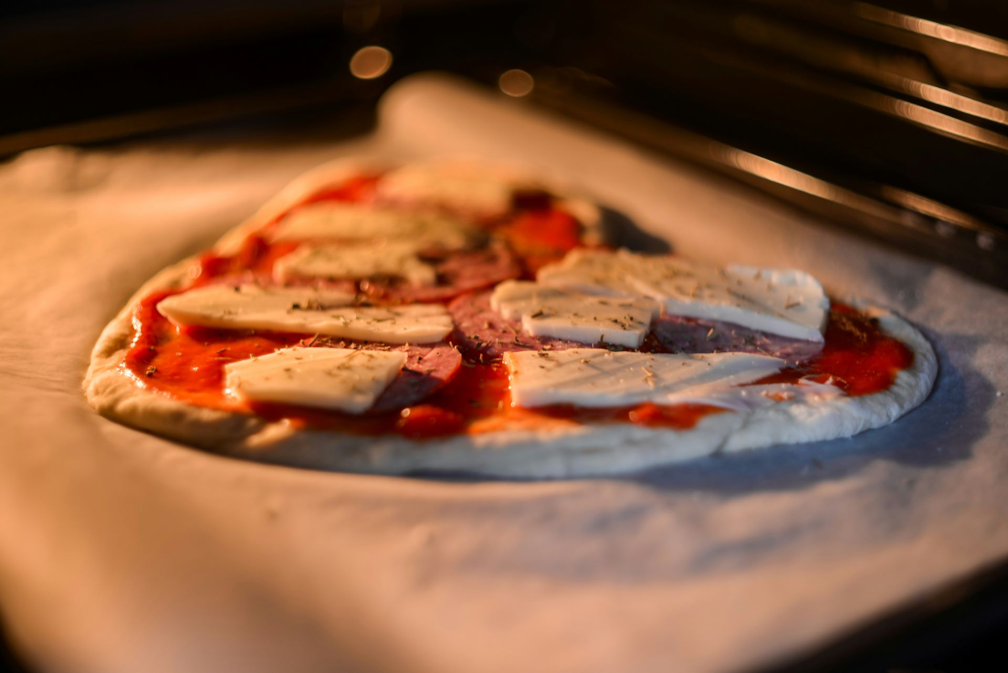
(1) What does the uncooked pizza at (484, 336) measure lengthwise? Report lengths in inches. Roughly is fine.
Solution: 10
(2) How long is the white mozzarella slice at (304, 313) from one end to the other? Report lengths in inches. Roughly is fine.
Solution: 4
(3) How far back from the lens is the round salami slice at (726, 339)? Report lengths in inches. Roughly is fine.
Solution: 17
